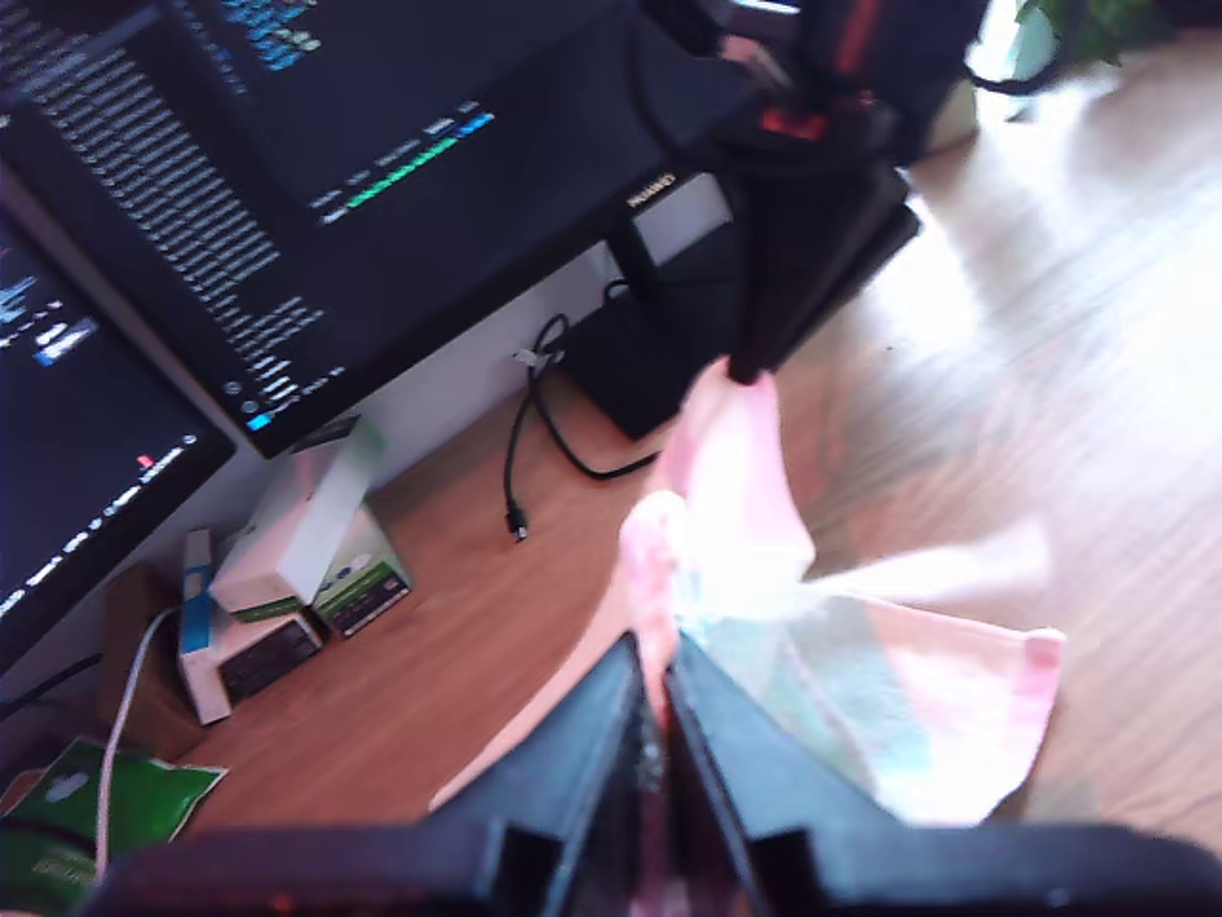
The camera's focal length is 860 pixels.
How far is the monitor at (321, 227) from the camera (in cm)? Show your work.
True span ≈ 28.5 cm
Endpoints: (63, 227), (613, 227)
Span in the image = 613 - 63 = 550 px
Distance from the camera = focal length × true span / span in the image = 860 × 28.5 / 550 = 44.6 cm
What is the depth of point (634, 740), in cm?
10.4
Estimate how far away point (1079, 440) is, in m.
0.381
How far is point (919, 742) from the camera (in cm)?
31.0
